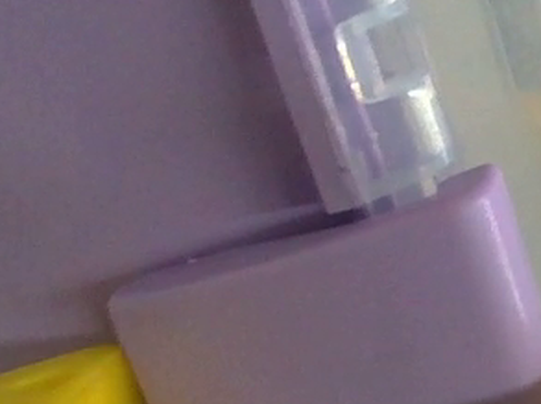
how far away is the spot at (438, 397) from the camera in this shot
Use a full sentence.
In camera coordinates, the spot at (438, 397) has a depth of 8.5 cm.
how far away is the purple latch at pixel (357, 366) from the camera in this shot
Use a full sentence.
The z-distance from the camera to the purple latch at pixel (357, 366) is 8.7 cm.
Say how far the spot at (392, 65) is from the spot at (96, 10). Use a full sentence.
In the real scene, the spot at (392, 65) and the spot at (96, 10) are separated by 3.7 cm, point to point.
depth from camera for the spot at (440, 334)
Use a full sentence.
Measured from the camera, the spot at (440, 334) is 8.3 cm away.
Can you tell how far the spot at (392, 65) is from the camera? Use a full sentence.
The spot at (392, 65) is at a depth of 8.4 cm.
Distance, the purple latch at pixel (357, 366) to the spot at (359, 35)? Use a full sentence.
A straight line from the purple latch at pixel (357, 366) to the spot at (359, 35) would be 3.9 cm long.
